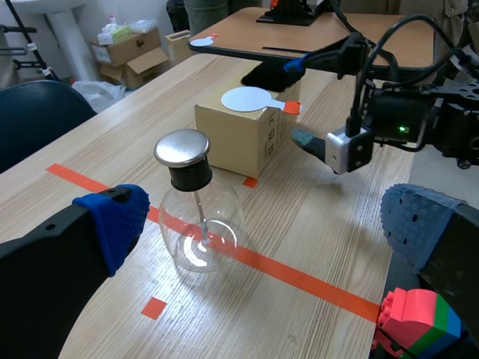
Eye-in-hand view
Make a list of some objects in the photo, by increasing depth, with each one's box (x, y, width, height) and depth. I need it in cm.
colorful toy block: [373, 288, 88, 71]; 24.7 cm
clear glass bottle: [154, 129, 91, 142]; 29.2 cm
white paper disc: [221, 87, 51, 25]; 40.7 cm
brown cardboard box: [195, 63, 105, 115]; 41.0 cm
black brush: [241, 59, 64, 34]; 43.9 cm
dark blue chair: [0, 81, 96, 92]; 56.3 cm
white paper disc: [190, 37, 24, 9]; 86.7 cm
brown cardboard box: [165, 30, 28, 36]; 193.3 cm
white plastic bag: [72, 81, 54, 32]; 195.8 cm
tissue box: [97, 25, 35, 20]; 202.4 cm
brown cardboard box: [100, 48, 68, 40]; 206.2 cm
brown cardboard box: [91, 28, 70, 39]; 208.8 cm
white plastic bag: [126, 19, 32, 15]; 210.6 cm

